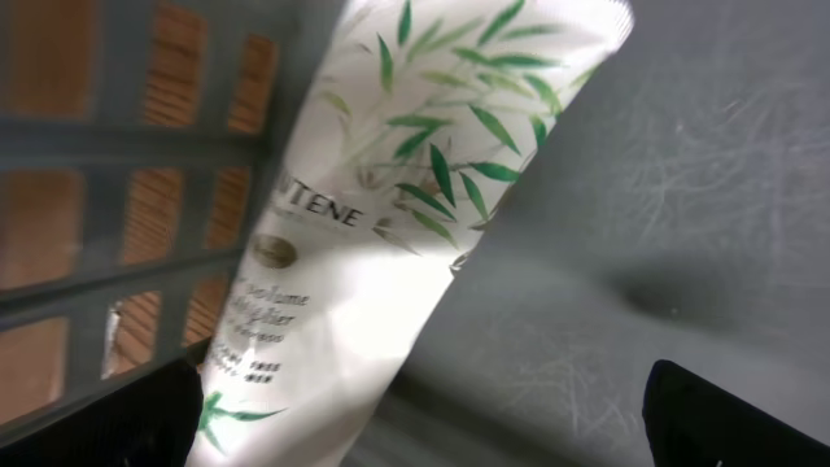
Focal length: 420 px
Aligning the claw with the tube at (450, 77) in the gripper's own frame takes 1 cm right and 6 cm up.
The tube at (450, 77) lies ahead of the gripper tips, along the gripper axis, by 3 cm.
